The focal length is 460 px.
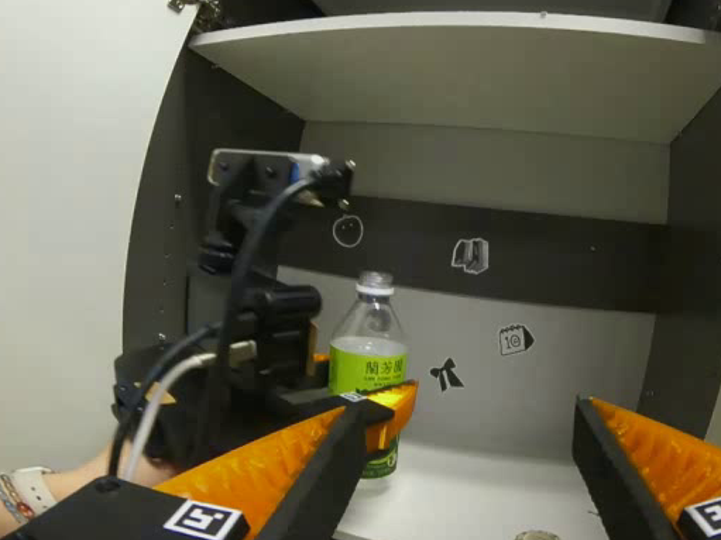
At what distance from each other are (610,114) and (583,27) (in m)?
0.176

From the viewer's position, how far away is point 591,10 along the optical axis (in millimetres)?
412

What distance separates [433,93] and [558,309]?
0.313m

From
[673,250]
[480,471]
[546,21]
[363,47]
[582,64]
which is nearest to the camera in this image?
[546,21]

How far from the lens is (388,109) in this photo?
50.2 centimetres

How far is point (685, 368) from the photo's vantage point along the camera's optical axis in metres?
0.305

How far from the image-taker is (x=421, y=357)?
1.846ft

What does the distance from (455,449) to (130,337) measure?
39.1 centimetres

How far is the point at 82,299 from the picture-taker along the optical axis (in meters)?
0.340

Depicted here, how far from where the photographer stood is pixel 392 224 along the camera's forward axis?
1.862 ft

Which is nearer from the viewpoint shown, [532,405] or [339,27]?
[339,27]

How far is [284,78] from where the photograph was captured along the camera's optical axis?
0.445 m

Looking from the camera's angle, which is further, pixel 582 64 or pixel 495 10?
pixel 495 10

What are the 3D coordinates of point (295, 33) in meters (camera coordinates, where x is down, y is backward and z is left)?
(-0.220, -0.330, 0.065)

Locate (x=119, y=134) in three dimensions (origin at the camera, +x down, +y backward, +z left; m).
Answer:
(-0.120, -0.337, 0.216)

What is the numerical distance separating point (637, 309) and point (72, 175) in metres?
0.587

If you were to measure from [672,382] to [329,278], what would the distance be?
17.16 inches

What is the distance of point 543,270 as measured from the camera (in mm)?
495

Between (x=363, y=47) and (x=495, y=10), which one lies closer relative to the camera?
(x=363, y=47)

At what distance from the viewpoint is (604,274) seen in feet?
1.528

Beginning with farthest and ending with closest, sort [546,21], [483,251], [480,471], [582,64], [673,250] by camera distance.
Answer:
[483,251]
[480,471]
[673,250]
[582,64]
[546,21]

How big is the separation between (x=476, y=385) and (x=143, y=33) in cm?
56.3

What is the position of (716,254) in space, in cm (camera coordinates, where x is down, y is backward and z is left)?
(-0.4, -26.3, -26.4)
